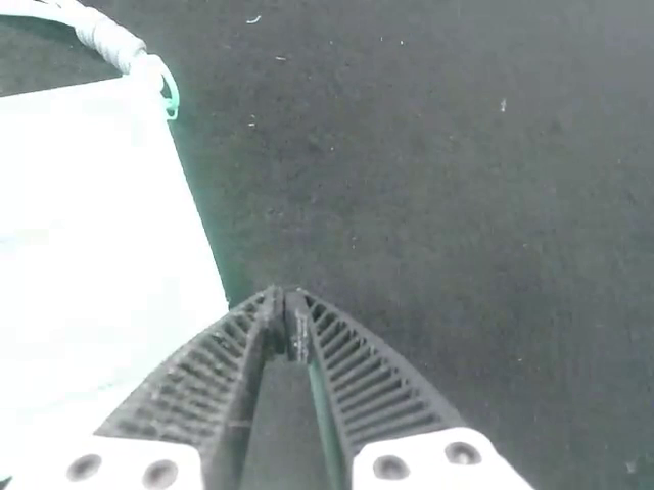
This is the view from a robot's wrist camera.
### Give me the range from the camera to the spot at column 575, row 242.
Roughly 21.1 cm.

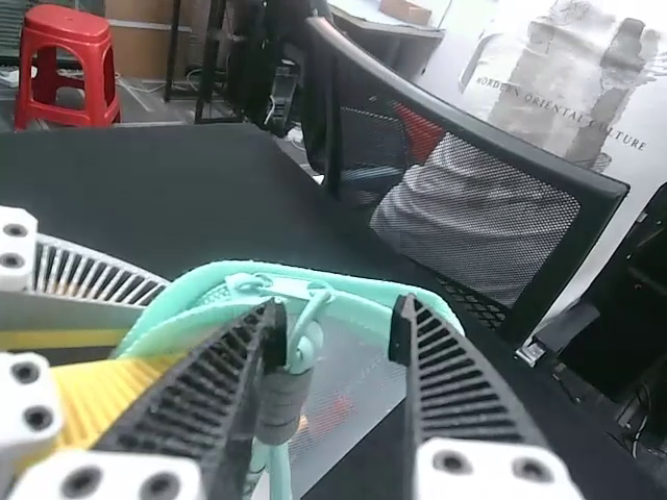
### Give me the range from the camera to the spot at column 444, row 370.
Roughly 9.6 cm.

